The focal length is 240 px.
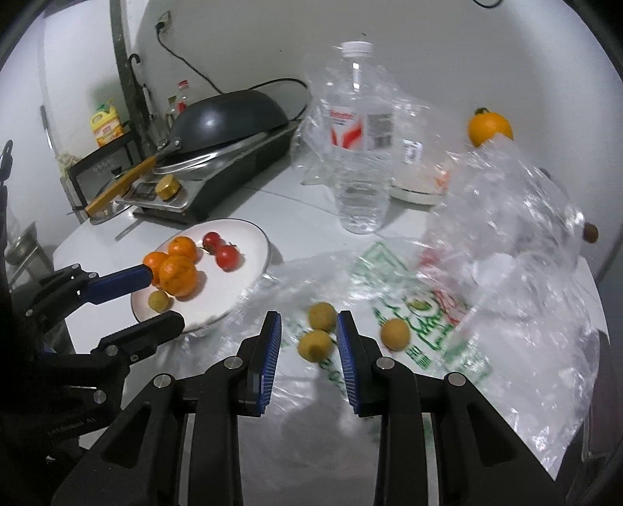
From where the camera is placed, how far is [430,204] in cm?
30.4

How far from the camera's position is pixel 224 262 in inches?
10.07

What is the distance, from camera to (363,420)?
0.140m

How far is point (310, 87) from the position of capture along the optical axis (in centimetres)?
27.9

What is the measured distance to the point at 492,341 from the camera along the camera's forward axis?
14.9 cm

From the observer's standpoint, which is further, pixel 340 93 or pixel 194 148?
pixel 194 148

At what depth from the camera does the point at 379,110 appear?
19.9 cm

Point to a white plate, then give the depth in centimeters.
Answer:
[243,265], 27.0 centimeters

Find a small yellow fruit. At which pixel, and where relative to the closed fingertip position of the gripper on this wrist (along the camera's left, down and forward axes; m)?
(159, 301), offset (0.164, 0.015, 0.093)

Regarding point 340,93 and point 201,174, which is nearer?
point 340,93

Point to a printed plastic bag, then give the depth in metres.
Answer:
(413,311), 0.203 metres

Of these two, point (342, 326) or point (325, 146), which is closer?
point (342, 326)

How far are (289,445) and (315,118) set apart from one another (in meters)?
0.395

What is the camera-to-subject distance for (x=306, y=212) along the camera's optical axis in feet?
1.159

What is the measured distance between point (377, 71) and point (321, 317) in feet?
0.811

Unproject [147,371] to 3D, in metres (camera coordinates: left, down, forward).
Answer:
(0.164, 0.120, 0.182)

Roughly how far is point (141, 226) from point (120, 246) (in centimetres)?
6.5

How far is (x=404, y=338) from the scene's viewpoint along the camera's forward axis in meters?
0.168

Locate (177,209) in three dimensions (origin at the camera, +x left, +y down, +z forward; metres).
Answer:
(0.186, -0.064, 0.301)

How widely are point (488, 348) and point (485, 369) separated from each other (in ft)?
0.063
